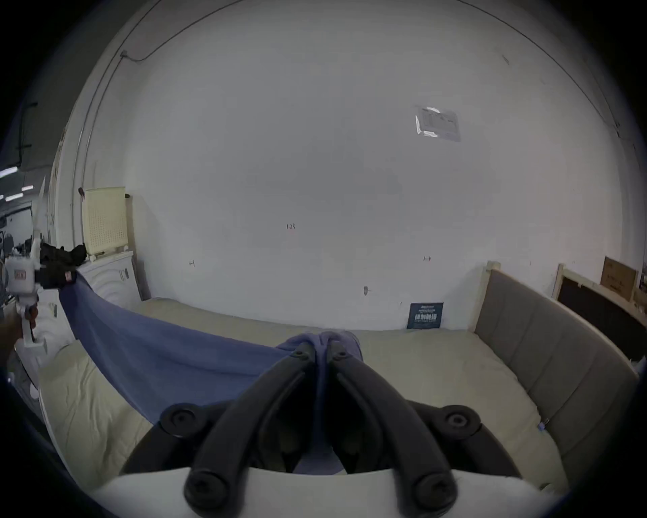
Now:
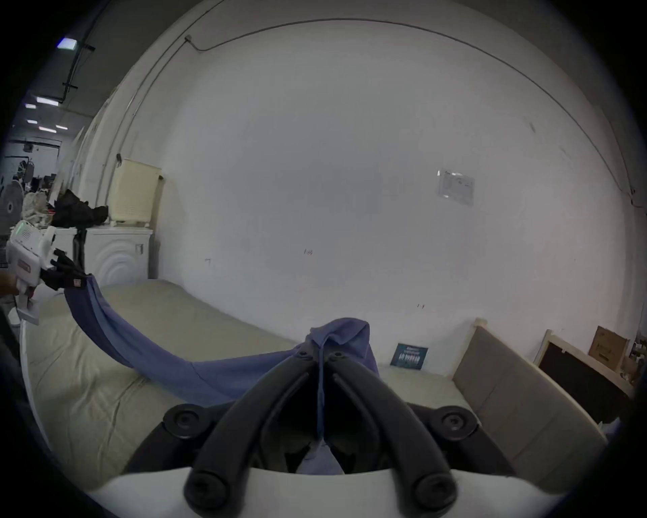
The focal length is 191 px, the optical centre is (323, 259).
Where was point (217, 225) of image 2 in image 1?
[191, 225]
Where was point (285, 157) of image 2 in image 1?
[243, 133]
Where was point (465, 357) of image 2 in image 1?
[484, 306]
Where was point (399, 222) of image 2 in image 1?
[383, 171]
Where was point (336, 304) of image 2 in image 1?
[334, 276]
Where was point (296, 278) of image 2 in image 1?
[285, 258]
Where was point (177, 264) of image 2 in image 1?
[165, 277]
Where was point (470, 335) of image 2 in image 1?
[485, 280]
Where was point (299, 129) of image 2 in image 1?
[251, 101]
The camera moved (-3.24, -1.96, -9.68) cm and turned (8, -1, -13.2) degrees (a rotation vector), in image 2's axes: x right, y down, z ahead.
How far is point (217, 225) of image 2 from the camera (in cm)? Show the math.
Match in image 1: (191, 225)
Lens distortion: too large to triangulate
Depth by eye ≈ 105.2 cm
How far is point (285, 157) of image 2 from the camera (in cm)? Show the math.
Match in image 1: (243, 133)
Lens distortion: too large to triangulate
Depth by eye ≈ 94.8 cm
